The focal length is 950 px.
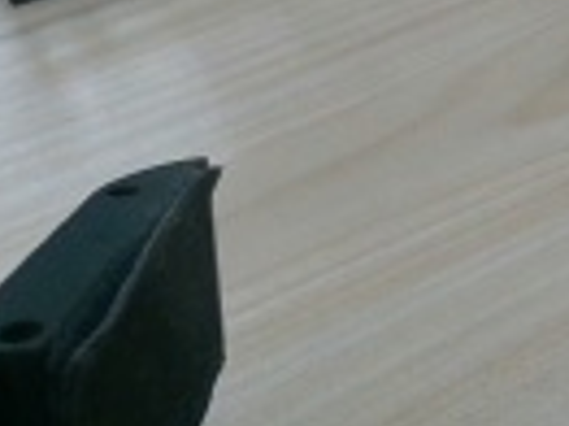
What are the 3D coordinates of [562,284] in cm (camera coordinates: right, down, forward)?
(5.3, 1.4, 17.4)

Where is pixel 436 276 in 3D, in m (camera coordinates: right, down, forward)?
(0.030, 0.012, 0.181)

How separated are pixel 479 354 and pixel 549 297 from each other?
19 mm

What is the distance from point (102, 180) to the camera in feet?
0.723

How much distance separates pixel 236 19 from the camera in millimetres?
266

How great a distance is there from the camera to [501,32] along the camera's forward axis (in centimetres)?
24.1

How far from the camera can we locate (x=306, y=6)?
10.44 inches

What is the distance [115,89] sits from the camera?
0.249 metres

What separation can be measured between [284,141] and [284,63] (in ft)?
0.107

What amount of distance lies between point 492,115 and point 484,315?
61 millimetres

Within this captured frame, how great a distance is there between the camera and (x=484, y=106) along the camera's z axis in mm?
218

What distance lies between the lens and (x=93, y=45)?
267mm

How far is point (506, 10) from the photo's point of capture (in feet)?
0.814

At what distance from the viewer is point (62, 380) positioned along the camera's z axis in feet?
0.226

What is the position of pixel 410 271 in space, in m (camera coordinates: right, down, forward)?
(0.025, 0.011, 0.183)
